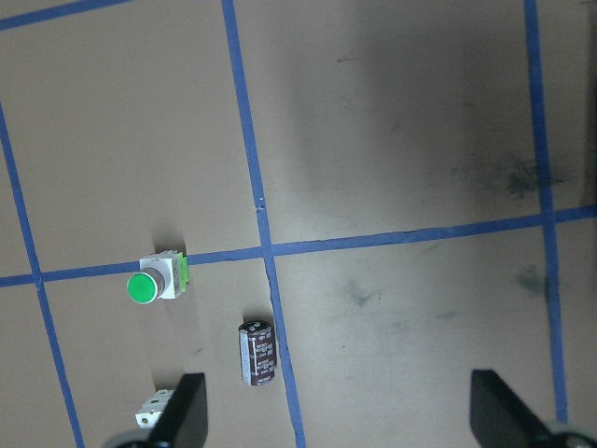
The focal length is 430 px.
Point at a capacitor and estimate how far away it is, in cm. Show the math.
Location: (256, 333)
Endpoints: (255, 321), (260, 384)
Apparent size = √((260 - 255)² + (384 - 321)²) = 63 px
Actual size ≈ 5.6 cm
Depth = focal length × actual size / apparent size = 430 × 5.6 / 63 = 38.2 cm
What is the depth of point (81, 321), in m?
0.43
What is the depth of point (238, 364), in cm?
41.8
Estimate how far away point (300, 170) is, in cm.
38.1
